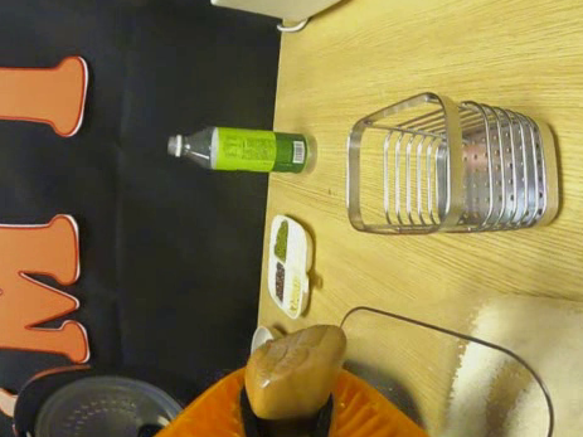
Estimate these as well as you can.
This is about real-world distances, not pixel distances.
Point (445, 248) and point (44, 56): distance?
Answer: 759 millimetres
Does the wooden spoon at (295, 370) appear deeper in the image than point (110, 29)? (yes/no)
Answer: No
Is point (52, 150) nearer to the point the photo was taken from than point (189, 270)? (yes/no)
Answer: Yes
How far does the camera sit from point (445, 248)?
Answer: 351 millimetres
